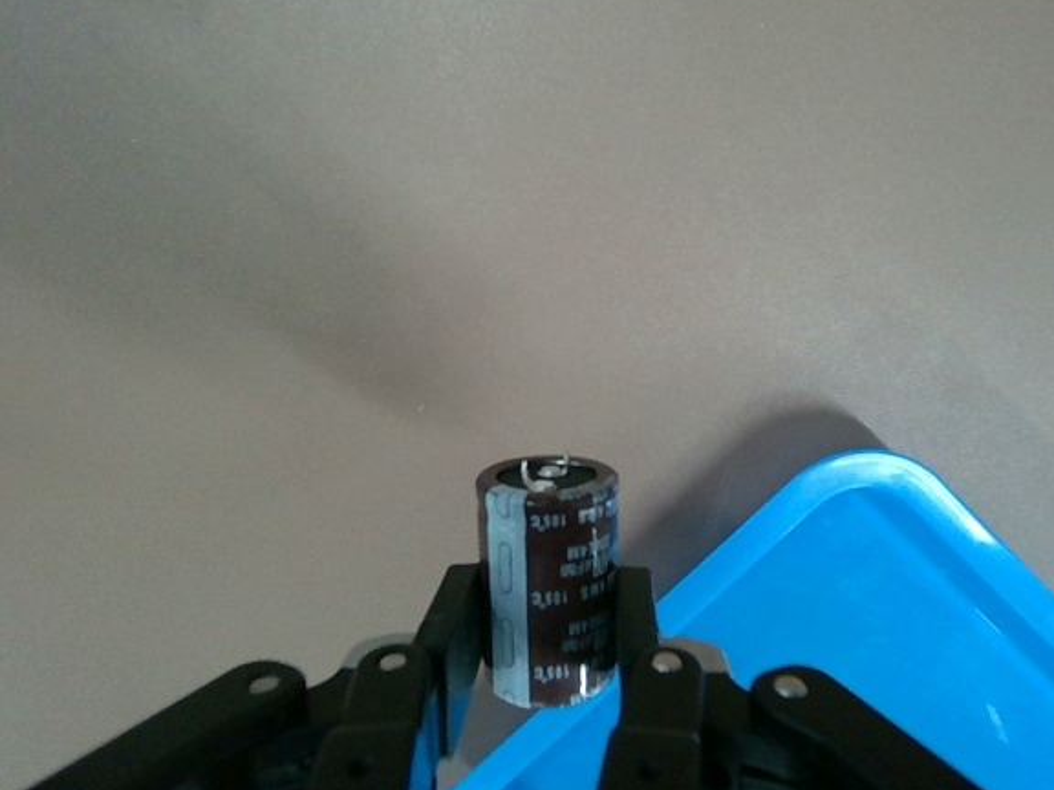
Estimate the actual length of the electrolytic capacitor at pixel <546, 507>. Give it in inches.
2.0 inches

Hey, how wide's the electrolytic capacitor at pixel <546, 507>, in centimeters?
2.7 centimeters

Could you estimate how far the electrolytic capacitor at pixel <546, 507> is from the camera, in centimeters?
13.7 centimeters

